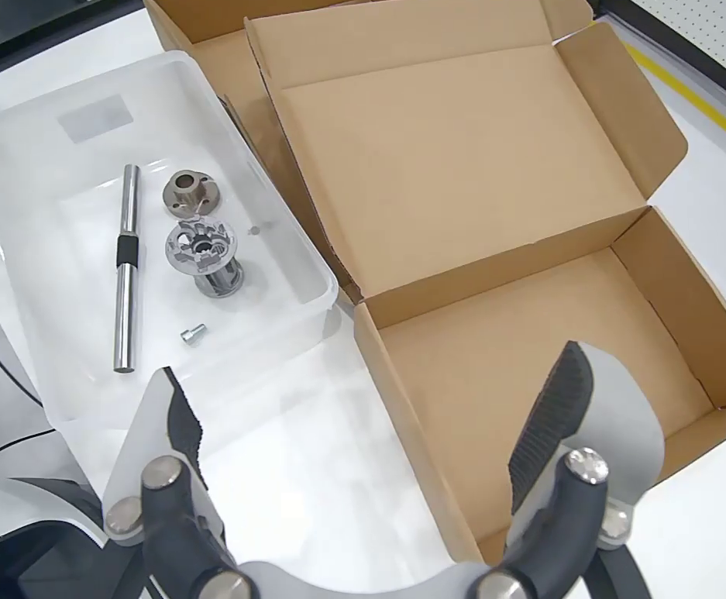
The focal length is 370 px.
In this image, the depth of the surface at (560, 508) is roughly 66 millimeters.
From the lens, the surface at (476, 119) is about 346 millimeters away.
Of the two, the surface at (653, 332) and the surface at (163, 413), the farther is the surface at (653, 332).
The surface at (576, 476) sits 68 millimeters from the camera.
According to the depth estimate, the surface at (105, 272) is 355 millimeters from the camera.
